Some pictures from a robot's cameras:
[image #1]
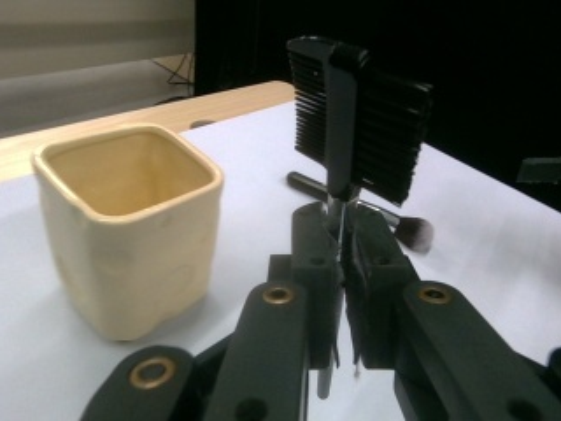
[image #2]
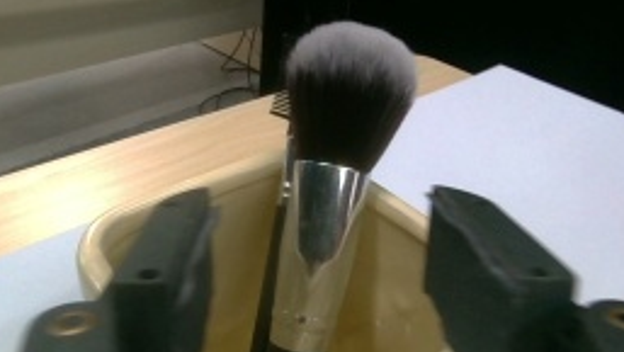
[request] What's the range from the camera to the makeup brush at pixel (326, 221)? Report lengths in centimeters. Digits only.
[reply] 13.6
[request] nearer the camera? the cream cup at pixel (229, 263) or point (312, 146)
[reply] point (312, 146)
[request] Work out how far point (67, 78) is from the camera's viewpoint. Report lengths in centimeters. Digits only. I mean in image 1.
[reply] 157.0
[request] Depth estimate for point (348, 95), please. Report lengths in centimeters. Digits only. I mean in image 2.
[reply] 13.3
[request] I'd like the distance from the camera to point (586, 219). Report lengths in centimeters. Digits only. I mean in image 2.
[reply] 35.2
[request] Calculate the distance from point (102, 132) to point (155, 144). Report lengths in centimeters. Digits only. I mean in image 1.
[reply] 3.4
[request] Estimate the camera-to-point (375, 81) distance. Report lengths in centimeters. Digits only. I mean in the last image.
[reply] 13.3
